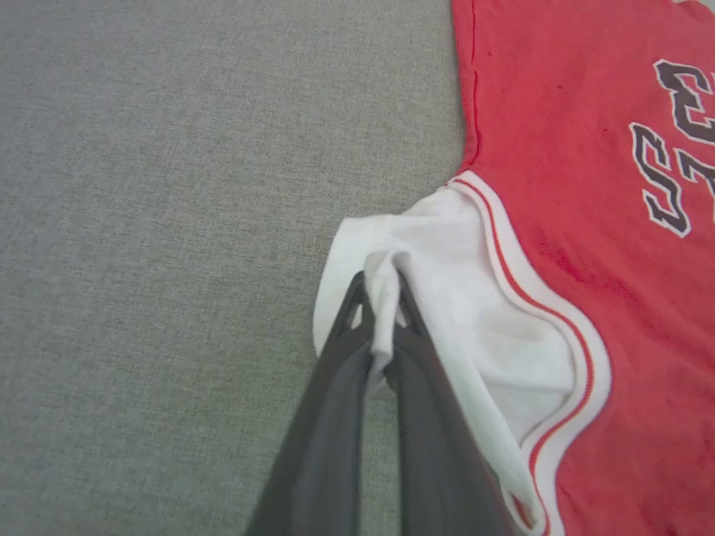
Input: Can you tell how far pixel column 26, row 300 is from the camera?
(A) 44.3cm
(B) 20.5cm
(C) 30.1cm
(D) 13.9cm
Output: (D)
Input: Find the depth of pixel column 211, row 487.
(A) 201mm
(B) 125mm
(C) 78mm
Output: (B)
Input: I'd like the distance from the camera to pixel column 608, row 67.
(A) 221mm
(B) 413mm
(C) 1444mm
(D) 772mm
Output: (A)
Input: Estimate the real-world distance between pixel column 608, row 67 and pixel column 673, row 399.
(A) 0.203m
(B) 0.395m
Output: (A)
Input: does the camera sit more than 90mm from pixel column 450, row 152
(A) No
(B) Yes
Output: (B)
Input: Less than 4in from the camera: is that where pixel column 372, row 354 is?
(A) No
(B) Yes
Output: (B)
